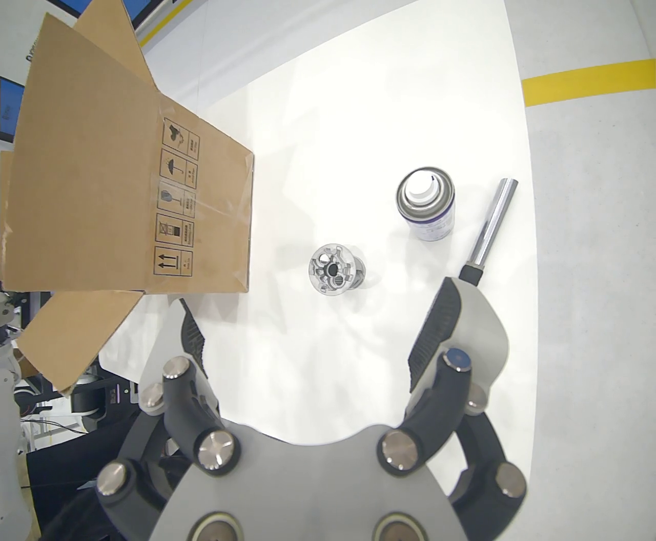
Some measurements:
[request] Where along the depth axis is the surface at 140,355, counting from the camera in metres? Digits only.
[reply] 0.578
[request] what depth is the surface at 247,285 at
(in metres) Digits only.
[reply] 0.413
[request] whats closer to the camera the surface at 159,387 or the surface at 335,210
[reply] surface at 159,387
